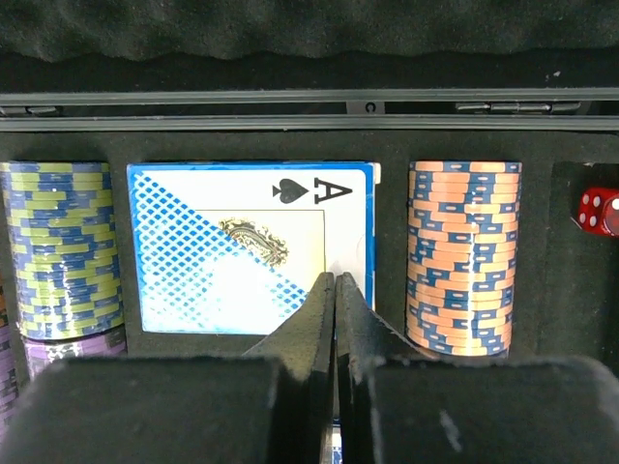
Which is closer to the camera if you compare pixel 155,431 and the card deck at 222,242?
Pixel 155,431.
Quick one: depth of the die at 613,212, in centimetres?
14.9 centimetres.
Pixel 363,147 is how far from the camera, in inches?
6.0 inches.
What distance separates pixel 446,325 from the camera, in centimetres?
14.3 centimetres.
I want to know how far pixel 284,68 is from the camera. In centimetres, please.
15.1 centimetres.
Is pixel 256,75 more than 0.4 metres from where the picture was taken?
No.
